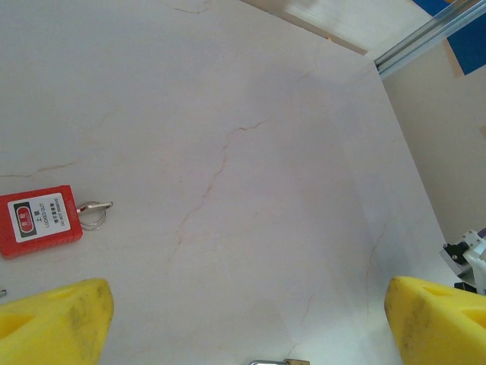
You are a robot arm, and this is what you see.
Operator: Tool tip moves 5 cm along its heading. Still short of the red padlock at [39, 222] afterwards? True or false?
Robot: True.
Operator: left or right for the red padlock at [39, 222]
Tell me briefly.
Robot: The lateral correction needed for the red padlock at [39, 222] is to the left.
